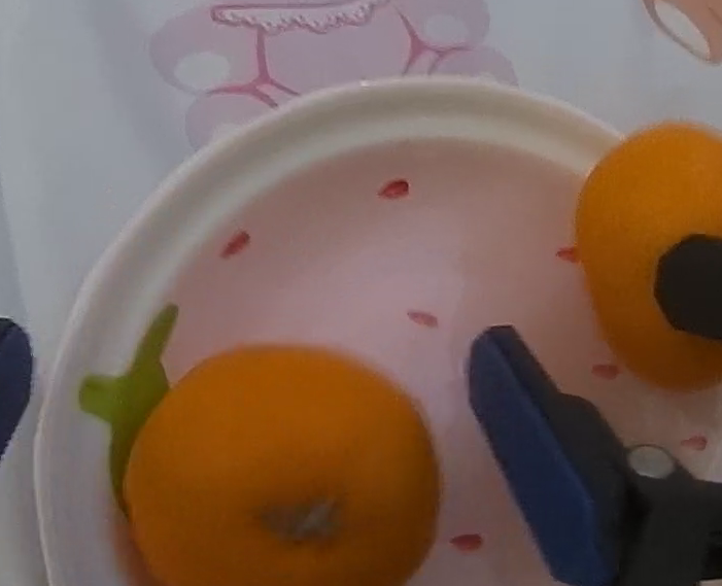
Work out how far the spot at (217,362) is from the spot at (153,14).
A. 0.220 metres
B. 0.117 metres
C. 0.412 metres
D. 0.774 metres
B
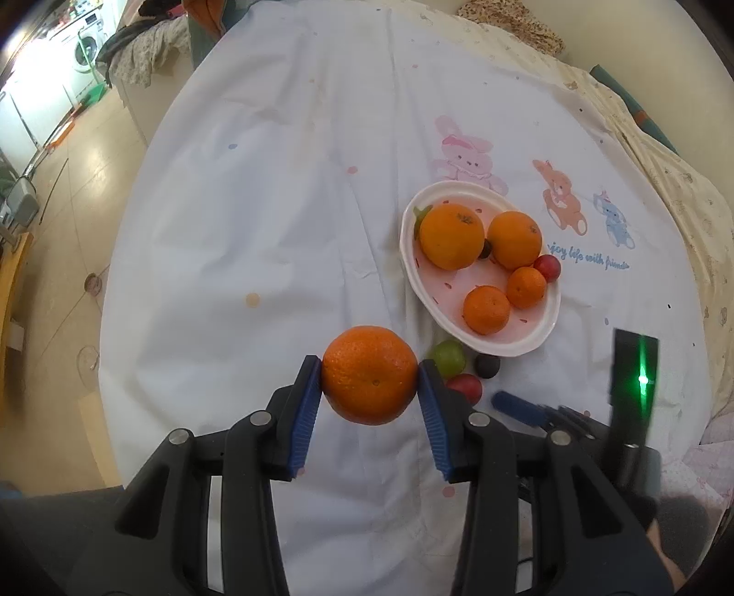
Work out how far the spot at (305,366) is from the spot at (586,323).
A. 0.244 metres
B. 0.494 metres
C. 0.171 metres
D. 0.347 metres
D
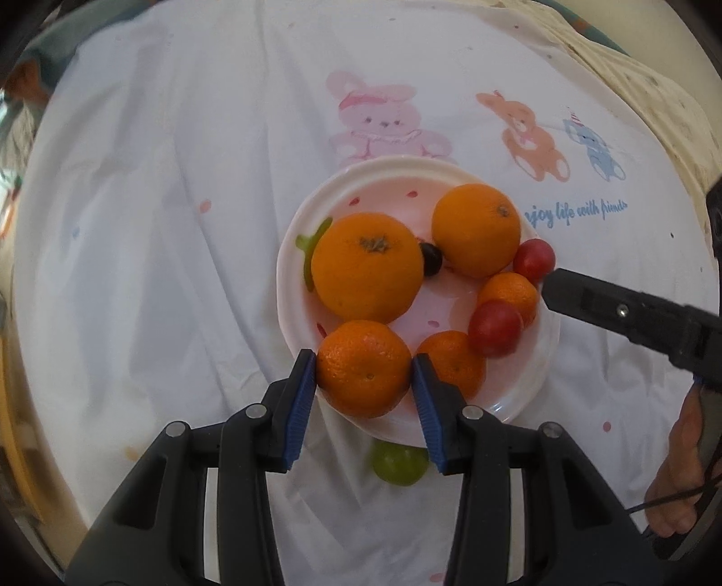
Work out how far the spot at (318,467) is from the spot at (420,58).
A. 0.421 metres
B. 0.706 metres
A
